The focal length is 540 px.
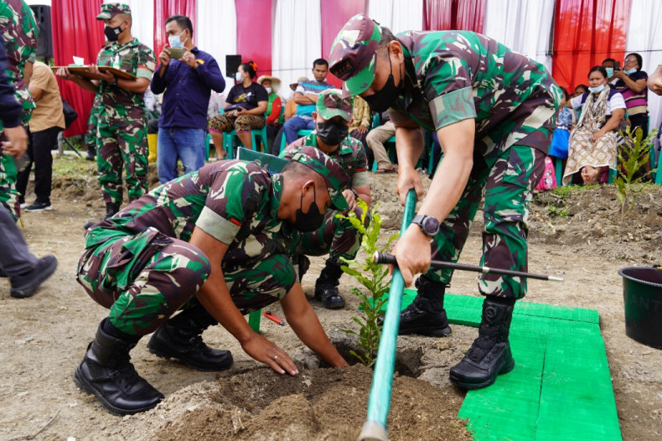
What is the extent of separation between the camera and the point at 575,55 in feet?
28.8

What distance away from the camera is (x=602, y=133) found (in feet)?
22.7

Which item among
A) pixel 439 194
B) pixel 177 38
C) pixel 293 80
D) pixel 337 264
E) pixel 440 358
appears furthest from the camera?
pixel 293 80

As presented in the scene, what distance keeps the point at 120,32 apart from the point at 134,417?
435 cm

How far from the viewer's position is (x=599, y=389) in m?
2.27

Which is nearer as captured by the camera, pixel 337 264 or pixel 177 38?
pixel 337 264

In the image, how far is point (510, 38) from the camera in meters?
9.25

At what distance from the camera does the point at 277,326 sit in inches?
131

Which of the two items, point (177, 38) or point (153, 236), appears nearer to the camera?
point (153, 236)

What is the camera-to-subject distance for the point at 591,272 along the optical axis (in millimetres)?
4748

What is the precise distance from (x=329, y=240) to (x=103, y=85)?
322 cm

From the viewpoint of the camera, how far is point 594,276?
4597 millimetres

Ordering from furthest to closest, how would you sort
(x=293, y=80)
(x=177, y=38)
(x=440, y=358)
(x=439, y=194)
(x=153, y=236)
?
(x=293, y=80) → (x=177, y=38) → (x=440, y=358) → (x=153, y=236) → (x=439, y=194)

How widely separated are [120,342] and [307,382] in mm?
796

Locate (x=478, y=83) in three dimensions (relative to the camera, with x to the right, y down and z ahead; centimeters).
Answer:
(62, -58, 225)

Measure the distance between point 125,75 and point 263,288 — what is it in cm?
340

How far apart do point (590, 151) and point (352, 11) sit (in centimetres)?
567

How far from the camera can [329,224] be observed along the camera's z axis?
3.33 m

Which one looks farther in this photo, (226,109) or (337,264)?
(226,109)

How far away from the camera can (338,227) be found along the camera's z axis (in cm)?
340

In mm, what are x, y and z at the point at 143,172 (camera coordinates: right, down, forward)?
(-1875, -484, 5496)

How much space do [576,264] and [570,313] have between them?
1961 mm

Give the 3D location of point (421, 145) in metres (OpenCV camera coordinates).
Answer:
(0.46, -0.38, 2.73)
